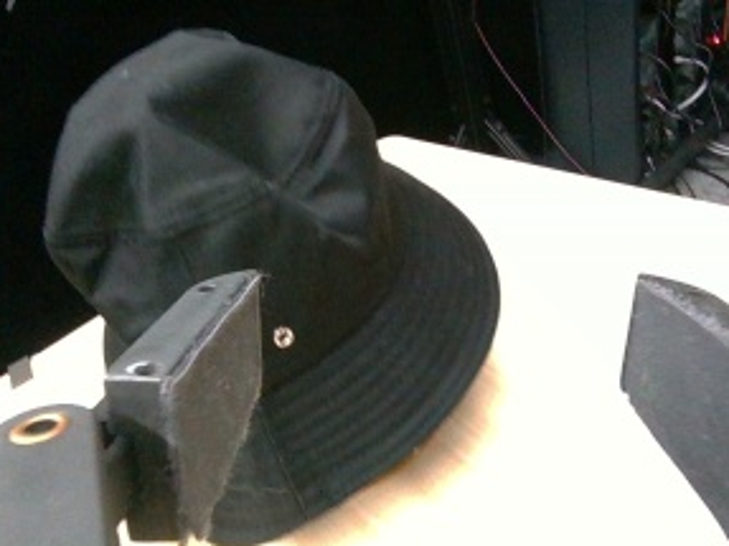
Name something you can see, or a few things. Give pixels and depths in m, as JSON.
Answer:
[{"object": "brim", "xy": [410, 366], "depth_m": 0.278}]

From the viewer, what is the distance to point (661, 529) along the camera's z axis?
0.868 ft

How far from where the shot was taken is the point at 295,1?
1.240 metres

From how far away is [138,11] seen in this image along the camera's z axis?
1.054 m

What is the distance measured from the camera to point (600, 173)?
4.889 feet

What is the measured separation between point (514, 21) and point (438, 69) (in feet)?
0.816

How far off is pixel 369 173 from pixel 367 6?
1.249m

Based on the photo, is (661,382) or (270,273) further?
(270,273)

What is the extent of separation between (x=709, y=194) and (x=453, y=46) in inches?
32.25

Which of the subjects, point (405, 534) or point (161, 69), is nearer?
point (161, 69)

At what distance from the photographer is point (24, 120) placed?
100.6 cm

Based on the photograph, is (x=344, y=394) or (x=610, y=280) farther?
(x=610, y=280)

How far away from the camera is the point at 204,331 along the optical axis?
0.080 meters

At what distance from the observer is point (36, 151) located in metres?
1.035

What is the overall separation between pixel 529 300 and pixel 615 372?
8.9 centimetres

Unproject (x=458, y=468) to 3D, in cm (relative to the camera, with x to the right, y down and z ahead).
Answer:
(5.6, 11.6, 32.7)

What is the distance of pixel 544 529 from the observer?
28.4 cm

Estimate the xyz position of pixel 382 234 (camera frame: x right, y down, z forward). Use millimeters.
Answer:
(9, -19, 268)
